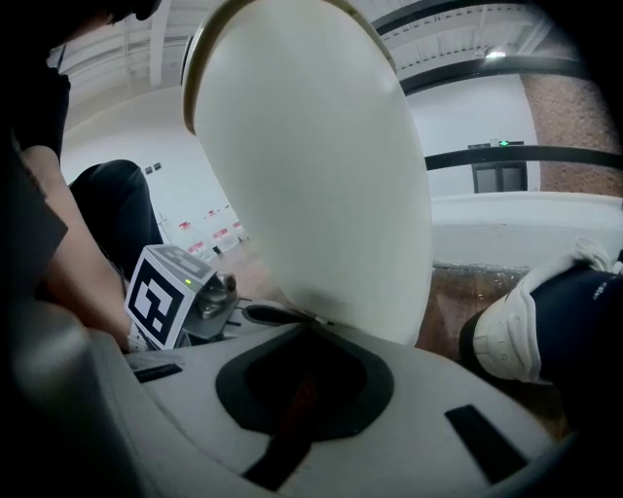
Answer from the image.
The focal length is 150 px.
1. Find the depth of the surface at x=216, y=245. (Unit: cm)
182.9 cm
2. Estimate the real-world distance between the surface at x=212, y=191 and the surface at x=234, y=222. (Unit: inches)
22.2 in
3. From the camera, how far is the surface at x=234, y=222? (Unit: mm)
1975 mm
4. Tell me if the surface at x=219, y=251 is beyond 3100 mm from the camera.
No
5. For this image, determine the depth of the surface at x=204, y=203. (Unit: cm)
175.9 cm
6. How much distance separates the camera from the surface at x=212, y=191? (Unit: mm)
1818 mm
